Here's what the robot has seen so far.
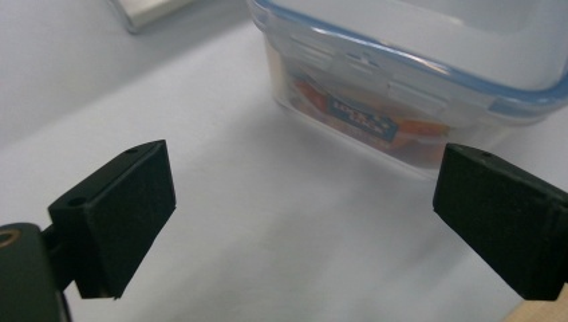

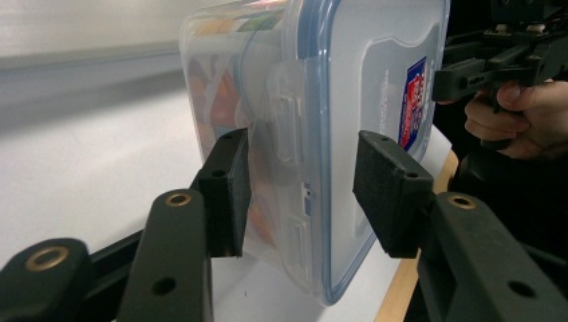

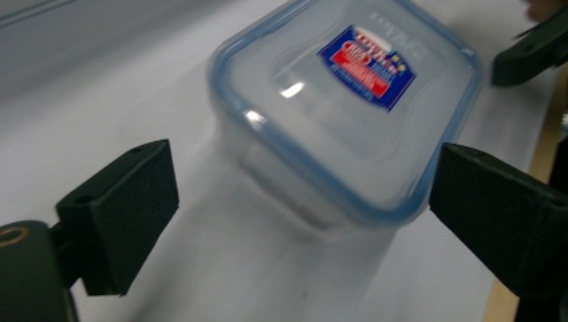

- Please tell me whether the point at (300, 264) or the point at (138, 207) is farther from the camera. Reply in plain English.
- The farther one is the point at (300, 264).
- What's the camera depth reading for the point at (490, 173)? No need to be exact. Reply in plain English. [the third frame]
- Close to 72 millimetres.
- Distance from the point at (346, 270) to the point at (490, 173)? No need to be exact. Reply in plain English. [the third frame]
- That's roughly 80 millimetres.
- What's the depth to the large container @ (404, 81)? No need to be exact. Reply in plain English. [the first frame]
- 104 millimetres, roughly.
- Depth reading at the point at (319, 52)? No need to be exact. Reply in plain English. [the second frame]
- I'd estimate 92 millimetres.
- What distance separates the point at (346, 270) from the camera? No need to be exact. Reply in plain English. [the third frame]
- The camera is 133 millimetres from the point at (346, 270).
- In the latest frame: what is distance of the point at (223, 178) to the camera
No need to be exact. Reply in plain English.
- I'd say 137 millimetres.
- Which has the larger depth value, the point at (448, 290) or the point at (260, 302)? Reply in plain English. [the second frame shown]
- The point at (260, 302) is farther.
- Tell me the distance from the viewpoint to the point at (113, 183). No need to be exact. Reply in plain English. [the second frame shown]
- Estimated at 167 millimetres.
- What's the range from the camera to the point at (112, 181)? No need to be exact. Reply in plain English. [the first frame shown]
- Estimated at 68 millimetres.
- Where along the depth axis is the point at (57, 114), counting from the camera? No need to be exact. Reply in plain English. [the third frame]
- 130 millimetres.
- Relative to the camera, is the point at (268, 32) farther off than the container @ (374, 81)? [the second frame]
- No
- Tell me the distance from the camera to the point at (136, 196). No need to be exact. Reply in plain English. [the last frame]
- It's about 73 millimetres away.
